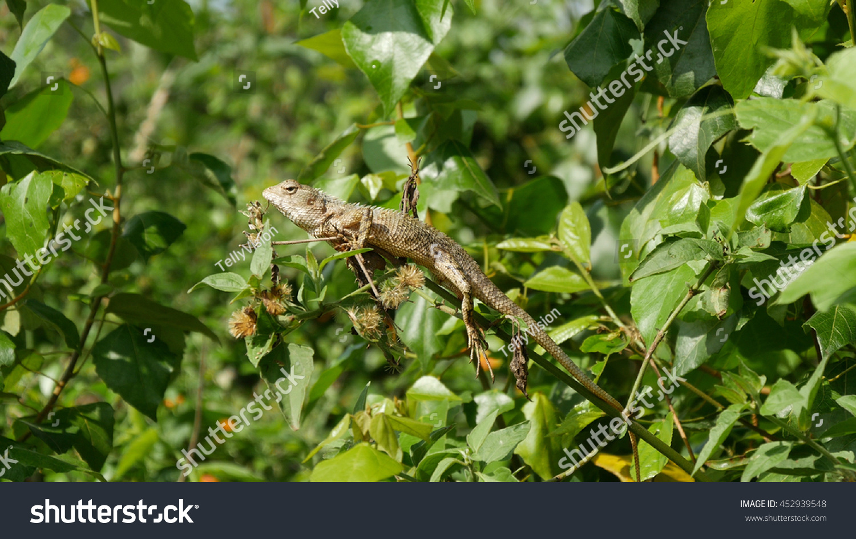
- Depth comparison between the twig seen at <582, 391> and the plant stem seen at <111, 250>: which is farther?
- the plant stem
- How far is it from the plant stem seen at <111, 250> over to the lizard seen at <421, 251>?
- approx. 26.2 centimeters
